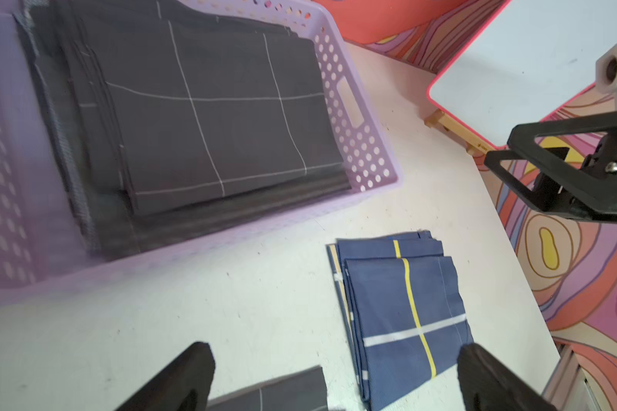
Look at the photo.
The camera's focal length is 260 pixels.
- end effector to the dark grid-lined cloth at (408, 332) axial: 17 centimeters
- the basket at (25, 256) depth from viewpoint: 16 centimeters
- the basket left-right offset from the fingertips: Left by 20 centimeters
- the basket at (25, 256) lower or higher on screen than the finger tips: Higher
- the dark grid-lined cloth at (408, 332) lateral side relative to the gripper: Right
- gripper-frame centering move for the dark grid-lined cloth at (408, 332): Right by 10 centimeters / down by 19 centimeters
